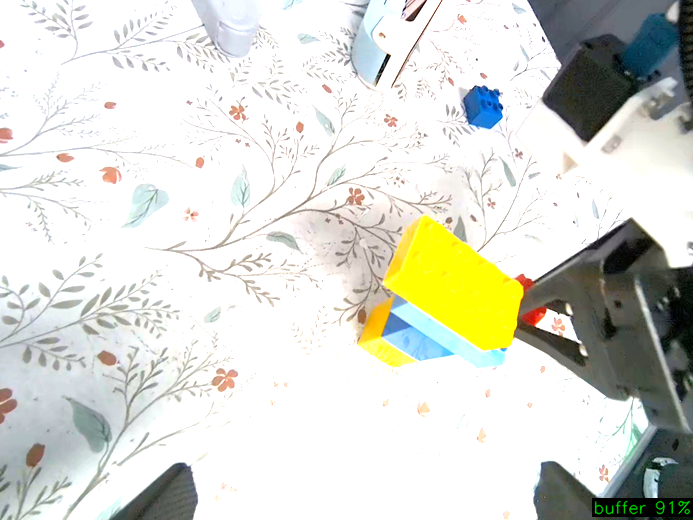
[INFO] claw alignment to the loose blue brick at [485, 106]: right: 12.7 cm, up: 7.1 cm
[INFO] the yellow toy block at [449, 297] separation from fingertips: 8.5 cm
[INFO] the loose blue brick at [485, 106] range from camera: 36.6 cm
